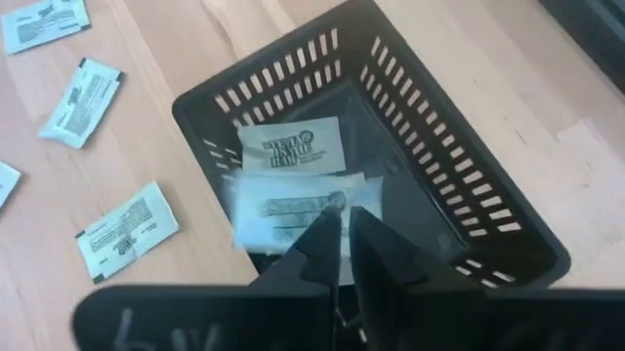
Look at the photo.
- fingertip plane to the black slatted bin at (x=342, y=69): 108 mm
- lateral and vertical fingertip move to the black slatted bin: 8 mm right; 48 mm up
